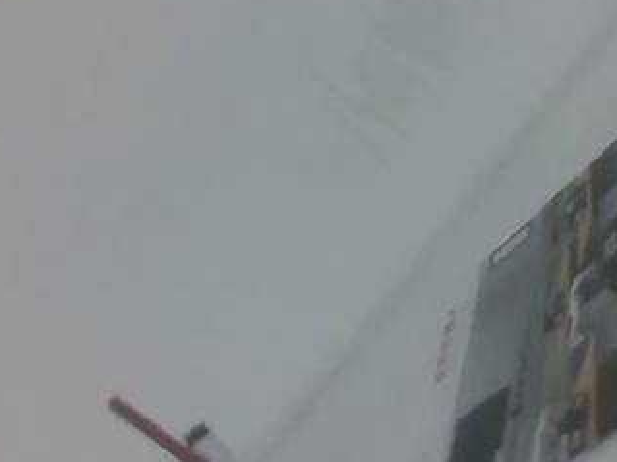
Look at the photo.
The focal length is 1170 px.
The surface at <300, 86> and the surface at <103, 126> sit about 13.9 centimetres from each other.
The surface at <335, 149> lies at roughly 78.1 centimetres from the camera.
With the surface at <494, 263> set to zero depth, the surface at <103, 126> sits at 11.4 centimetres.
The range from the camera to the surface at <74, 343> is 87.2 centimetres.
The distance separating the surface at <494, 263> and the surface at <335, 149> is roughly 15.3 centimetres.
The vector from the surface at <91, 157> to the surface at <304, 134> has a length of 14.9 centimetres.
